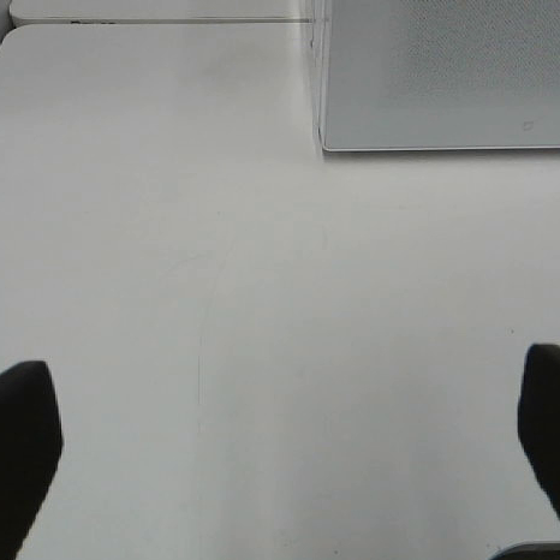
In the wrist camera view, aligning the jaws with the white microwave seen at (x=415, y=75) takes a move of 10.5 centimeters to the right and 4.3 centimeters up.
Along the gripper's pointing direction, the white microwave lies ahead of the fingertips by 39.6 centimeters.
